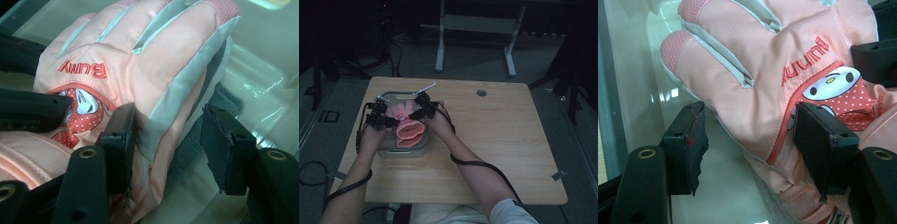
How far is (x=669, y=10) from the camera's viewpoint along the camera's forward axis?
0.178 m

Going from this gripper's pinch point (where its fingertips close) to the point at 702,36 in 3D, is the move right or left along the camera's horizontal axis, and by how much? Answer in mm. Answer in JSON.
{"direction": "left", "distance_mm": 22}

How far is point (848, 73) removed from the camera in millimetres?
96

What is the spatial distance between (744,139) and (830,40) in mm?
57

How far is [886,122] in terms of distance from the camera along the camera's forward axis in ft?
0.260

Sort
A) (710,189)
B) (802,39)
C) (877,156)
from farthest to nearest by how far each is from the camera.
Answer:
1. (710,189)
2. (802,39)
3. (877,156)

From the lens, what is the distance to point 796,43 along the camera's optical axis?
0.280 ft

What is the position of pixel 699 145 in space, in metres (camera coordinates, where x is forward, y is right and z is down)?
(0.082, -0.020, 0.014)

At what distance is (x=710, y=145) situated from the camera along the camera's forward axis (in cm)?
16.0

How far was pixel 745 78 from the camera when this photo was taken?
0.285 feet

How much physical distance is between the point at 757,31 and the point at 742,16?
0.010m

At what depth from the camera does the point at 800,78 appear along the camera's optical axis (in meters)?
0.085

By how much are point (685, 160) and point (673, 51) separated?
0.171 feet

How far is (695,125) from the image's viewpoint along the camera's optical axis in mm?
79

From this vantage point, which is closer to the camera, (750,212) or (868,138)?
(868,138)

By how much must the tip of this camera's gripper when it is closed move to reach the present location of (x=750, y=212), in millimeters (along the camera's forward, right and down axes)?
(41, 1, 69)

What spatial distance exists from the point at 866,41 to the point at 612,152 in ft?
0.392

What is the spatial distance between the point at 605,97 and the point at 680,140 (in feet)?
0.120

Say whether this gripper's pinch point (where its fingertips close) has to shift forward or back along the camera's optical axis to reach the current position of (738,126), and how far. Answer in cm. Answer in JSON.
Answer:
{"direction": "back", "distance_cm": 2.9}

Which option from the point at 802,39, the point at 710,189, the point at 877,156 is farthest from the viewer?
the point at 710,189

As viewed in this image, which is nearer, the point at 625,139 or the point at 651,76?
the point at 625,139

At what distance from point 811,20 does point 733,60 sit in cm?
3.8

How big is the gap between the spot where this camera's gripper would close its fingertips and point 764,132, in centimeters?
3.0

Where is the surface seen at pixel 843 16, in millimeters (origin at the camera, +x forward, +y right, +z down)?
(96, 44, -44)

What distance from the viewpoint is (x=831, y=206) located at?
8.9 centimetres

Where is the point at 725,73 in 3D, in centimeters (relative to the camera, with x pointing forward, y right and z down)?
(8.6, -1.0, -1.7)

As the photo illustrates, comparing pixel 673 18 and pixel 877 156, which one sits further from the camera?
pixel 673 18
